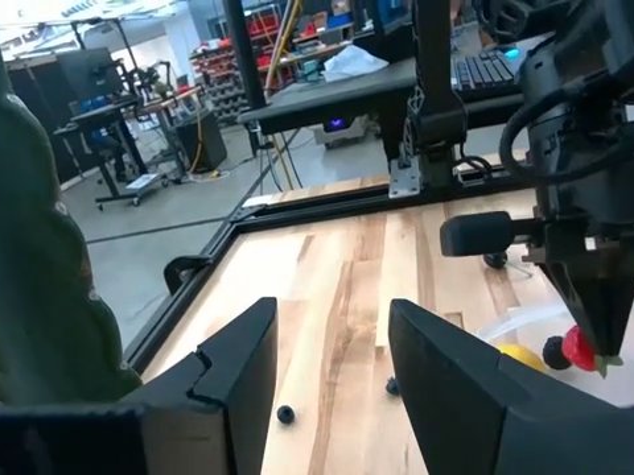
Q1. Say the depth of the red strawberry seen at (583, 346). Measure in centimetres.
A1. 34.2 cm

Q2. Is the point at (507, 261) less than 90 cm away from where the picture was taken? Reply YES or NO.
A2. YES

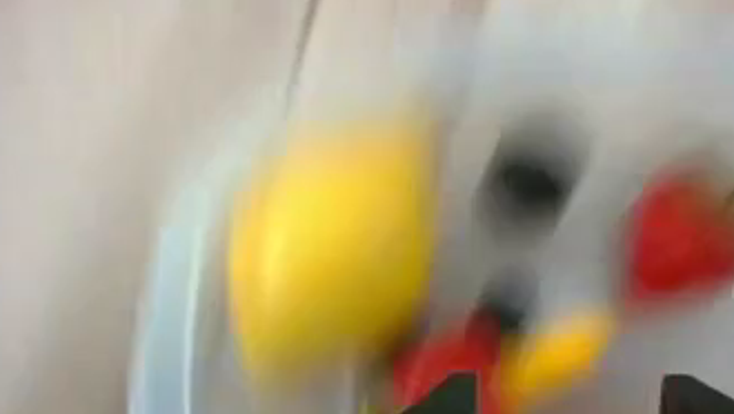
Q3. Say the depth of the dark berry seen at (534, 172). Measure in centimetres.
A3. 16.8 cm

Q4. Is the yellow lemon seen at (334, 252) less than 6.2 cm away from where the picture was taken? Reply YES or NO.
A4. NO

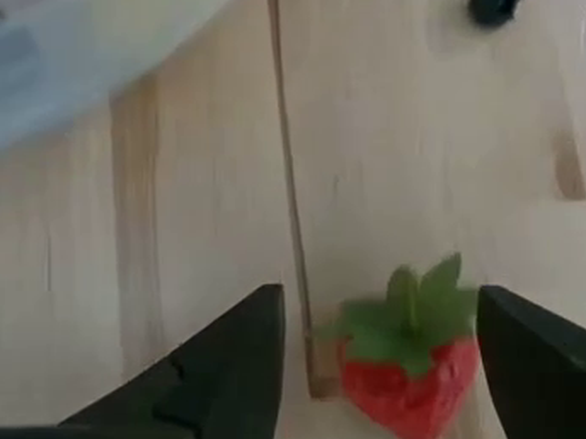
Q5. Say the depth of the red strawberry seen at (407, 361). Measure in centimetres.
A5. 12.5 cm

Q6. Is the point at (292, 55) less than 8 cm away from where the picture was taken? Reply YES or NO.
A6. NO

